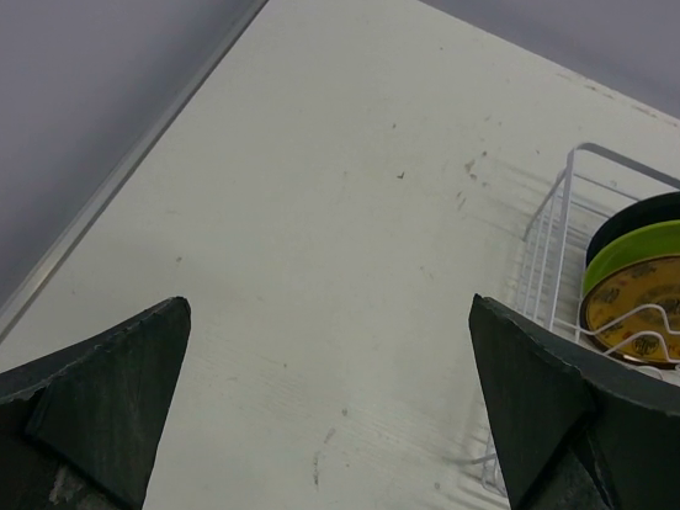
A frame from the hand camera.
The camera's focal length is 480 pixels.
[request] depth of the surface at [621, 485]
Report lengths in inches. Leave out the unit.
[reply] 2.7
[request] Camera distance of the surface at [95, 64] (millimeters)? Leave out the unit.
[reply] 414
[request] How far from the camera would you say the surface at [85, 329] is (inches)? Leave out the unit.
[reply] 15.2
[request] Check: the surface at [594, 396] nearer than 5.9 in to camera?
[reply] Yes
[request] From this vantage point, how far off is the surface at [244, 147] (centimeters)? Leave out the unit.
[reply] 48.6
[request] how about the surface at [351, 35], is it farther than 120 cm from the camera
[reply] No
